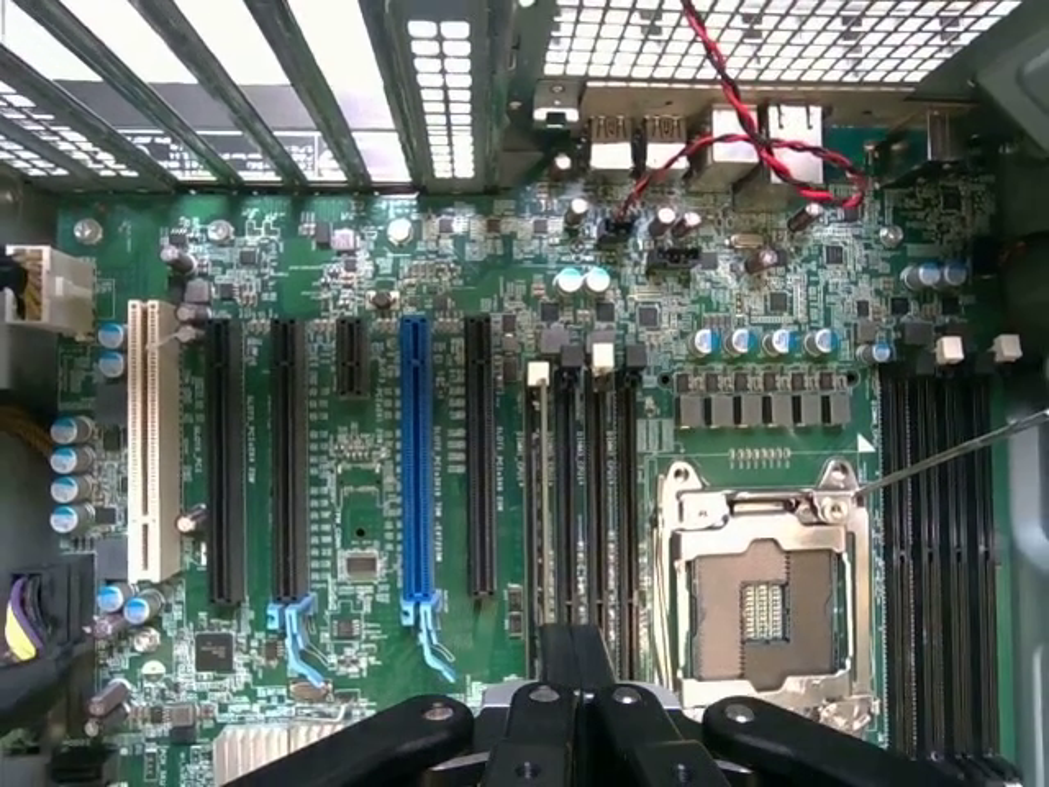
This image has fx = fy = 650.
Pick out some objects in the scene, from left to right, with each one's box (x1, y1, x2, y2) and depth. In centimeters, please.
- white plastic connector: [3, 244, 95, 336], 18.9 cm
- silver cylindrical capacitor: [49, 415, 95, 446], 19.9 cm
- silver cylindrical capacitor: [49, 446, 95, 475], 19.7 cm
- silver cylindrical capacitor: [49, 503, 95, 535], 19.7 cm
- silver cylindrical capacitor: [51, 475, 95, 503], 19.8 cm
- green computer motherboard: [57, 177, 998, 785], 22.2 cm
- silver cylindrical capacitor: [87, 679, 131, 718], 20.0 cm
- silver cylindrical capacitor: [123, 589, 166, 626], 19.9 cm
- white PCI slot: [128, 300, 182, 584], 19.4 cm
- silver cylindrical capacitor: [161, 244, 198, 275], 20.1 cm
- silver cylindrical capacitor: [175, 503, 208, 535], 20.0 cm
- black RAM slot: [203, 320, 246, 605], 20.1 cm
- black PCIe slot: [270, 318, 310, 602], 20.1 cm
- black RAM slot: [336, 318, 370, 398], 20.4 cm
- blue PCIe slot: [400, 315, 454, 680], 20.2 cm
- black RAM slot: [464, 315, 497, 598], 20.8 cm
- black PCIe slot: [615, 371, 641, 680], 20.6 cm
- silver cylindrical capacitor: [670, 212, 702, 239], 20.9 cm
- silver cylindrical capacitor: [803, 328, 834, 357], 21.5 cm

